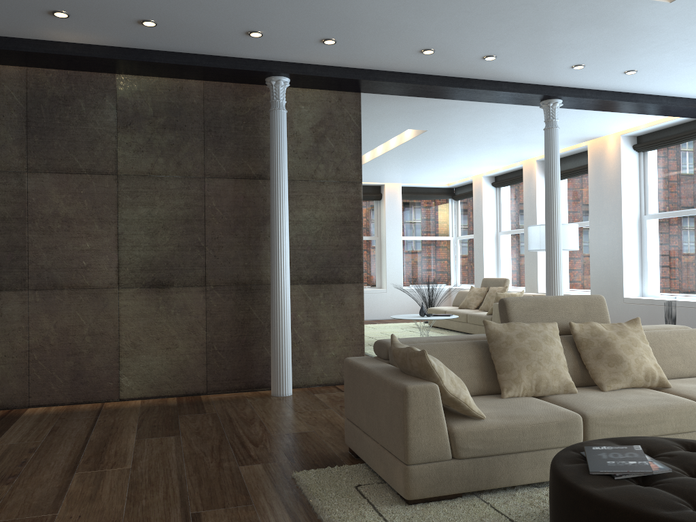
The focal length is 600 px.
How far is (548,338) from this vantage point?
12.0ft

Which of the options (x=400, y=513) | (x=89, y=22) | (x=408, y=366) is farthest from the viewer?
(x=89, y=22)

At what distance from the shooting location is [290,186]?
5809 millimetres

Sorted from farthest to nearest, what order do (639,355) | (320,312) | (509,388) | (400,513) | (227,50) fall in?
(320,312), (227,50), (639,355), (509,388), (400,513)

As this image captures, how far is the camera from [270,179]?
226 inches

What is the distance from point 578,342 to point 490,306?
20.6ft

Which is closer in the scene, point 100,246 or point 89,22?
point 89,22

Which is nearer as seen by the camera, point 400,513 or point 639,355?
point 400,513

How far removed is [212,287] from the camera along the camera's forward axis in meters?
5.57

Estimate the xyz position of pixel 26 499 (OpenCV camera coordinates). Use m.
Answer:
(-1.63, 1.21, 3.05)

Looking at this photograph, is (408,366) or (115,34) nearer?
(408,366)

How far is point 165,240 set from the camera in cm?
546

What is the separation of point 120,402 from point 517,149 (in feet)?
23.0

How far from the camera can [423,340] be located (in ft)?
12.2

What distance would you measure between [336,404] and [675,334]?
2.63 m

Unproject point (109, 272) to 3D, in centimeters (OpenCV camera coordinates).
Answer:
(-210, 10, 531)

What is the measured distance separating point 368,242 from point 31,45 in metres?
9.37

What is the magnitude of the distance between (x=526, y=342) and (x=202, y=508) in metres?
2.01

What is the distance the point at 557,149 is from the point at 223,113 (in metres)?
3.46

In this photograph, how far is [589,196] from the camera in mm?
9272

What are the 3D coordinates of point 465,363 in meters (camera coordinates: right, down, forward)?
(0.69, 0.61, 3.57)

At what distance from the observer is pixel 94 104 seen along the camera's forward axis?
17.4 ft

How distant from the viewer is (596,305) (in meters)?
4.03
